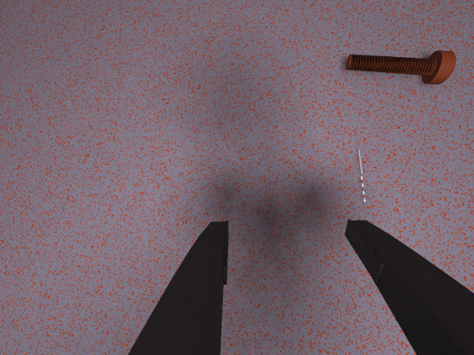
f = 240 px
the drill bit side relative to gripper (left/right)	right
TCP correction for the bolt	right 15.7 cm, up 8.2 cm
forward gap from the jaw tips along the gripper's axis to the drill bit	11.0 cm
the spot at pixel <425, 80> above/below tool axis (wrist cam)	up 7.0 cm
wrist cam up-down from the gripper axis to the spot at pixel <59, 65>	up 8.4 cm
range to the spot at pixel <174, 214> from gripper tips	15.9 cm
